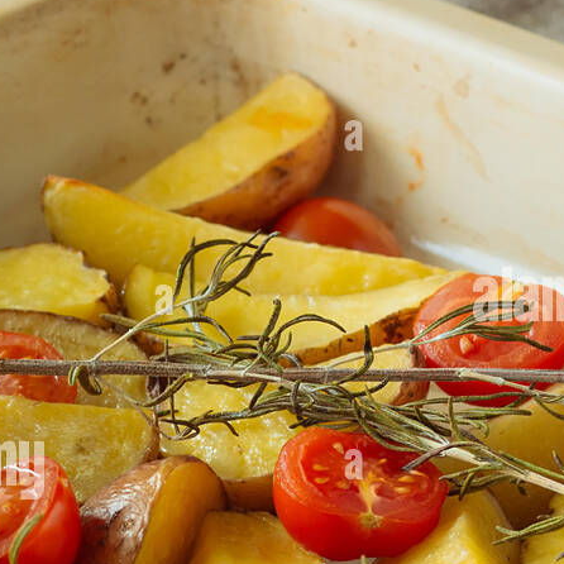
Query: How far does the rosemary stem at <348, 372> lie from the point of view of this shot? Roughly is fine. Use a full sentence.
Result: Along the camera's viewing axis, the rosemary stem at <348, 372> is 448 millimeters out.
Query: Which of the two, the surface at <3, 51> or the halved cherry tomato at <354, 495>, is further from the camera? Use a full sentence.
Result: In this photo, of the surface at <3, 51> and the halved cherry tomato at <354, 495>, the more distant one is the surface at <3, 51>.
Query: Please determine how far apart the rosemary stem at <348, 372> and the surface at <243, 4> are. Roughly is fine. Use a full sentence.
Result: The rosemary stem at <348, 372> and the surface at <243, 4> are 198 millimeters apart.
Query: Find the distance between the halved cherry tomato at <354, 495> and the surface at <3, 51>. Roughly is fine. Use a full sentence.
Result: Going straight from the halved cherry tomato at <354, 495> to the surface at <3, 51> covers 188 millimeters.
Query: Let me know the depth of the surface at <243, 4>. Roughly is fine. Use a full sentence.
Result: The surface at <243, 4> lies at roughly 620 millimeters from the camera.
Query: Estimate the distance that separates the surface at <139, 120> and the surface at <282, 208>. Roughly is fine. Use a full sentence.
Result: The surface at <139, 120> and the surface at <282, 208> sit about 53 millimeters from each other.
Query: distance from camera to the surface at <139, 120>? Roughly is fine. Use a full sentence.
Result: From the viewpoint of this photo, the surface at <139, 120> is 634 millimeters away.
